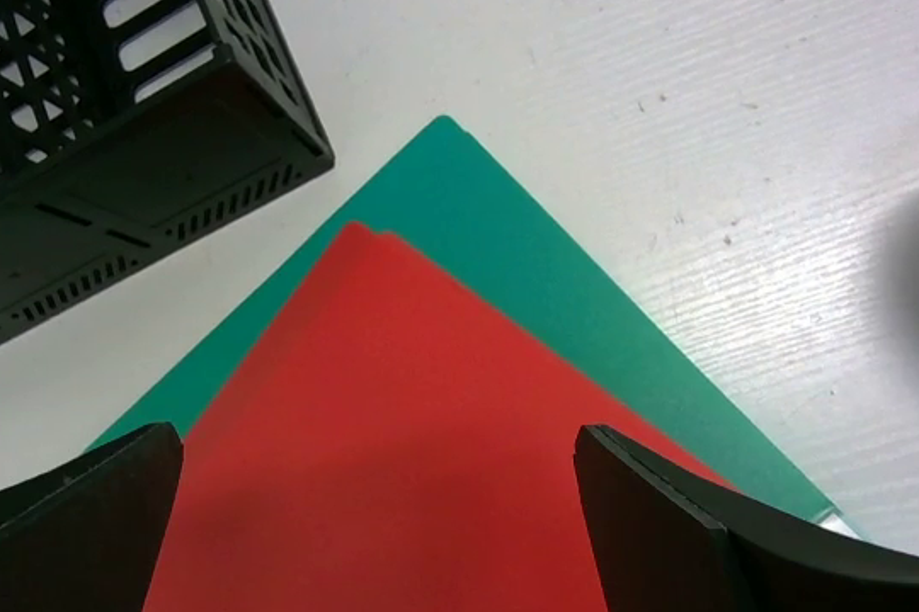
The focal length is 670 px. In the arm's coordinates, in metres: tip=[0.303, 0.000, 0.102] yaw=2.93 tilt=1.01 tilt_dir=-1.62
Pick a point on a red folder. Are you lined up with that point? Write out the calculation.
Red folder: pixel (375, 590)
Spot straight below the gripper: (452, 436)
Error right in the picture ≈ -0.029 m
Error up in the picture ≈ -0.056 m
Picture right, in the arm's axes = (cos(yaw), sin(yaw)) = (cos(2.93), sin(2.93)) = (-0.978, 0.210)
Picture up, in the arm's axes = (-sin(yaw), cos(yaw)) = (-0.210, -0.978)
Move = error right × picture right + error up × picture up = -0.029 × (-0.978, 0.210) + (-0.056) × (-0.210, -0.978) = (0.040, 0.049) m
Target = tip + move = (0.303, 0.000) + (0.040, 0.049) = (0.343, 0.049) m
Length of the move = √(0.040² + 0.049²) = 0.063 m
Lined up (within 0.02 m)? 0.063 ≥ 0.02, so no
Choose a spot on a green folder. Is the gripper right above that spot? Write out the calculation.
Green folder: pixel (443, 194)
Spot straight below the gripper: (452, 436)
Error right in the picture ≈ -0.004 m
Error up in the picture ≈ 0.094 m
Picture right, in the arm's axes = (cos(yaw), sin(yaw)) = (cos(2.93), sin(2.93)) = (-0.978, 0.210)
Picture up, in the arm's axes = (-sin(yaw), cos(yaw)) = (-0.210, -0.978)
Move = error right × picture right + error up × picture up = -0.004 × (-0.978, 0.210) + 0.094 × (-0.210, -0.978) = (-0.016, -0.093) m
Target = tip + move = (0.303, 0.000) + (-0.016, -0.093) = (0.287, -0.093) m
Length of the move = √((-0.016)² + (-0.093)²) = 0.094 m
Lined up (within 0.02 m)? 0.094 ≥ 0.02, so no
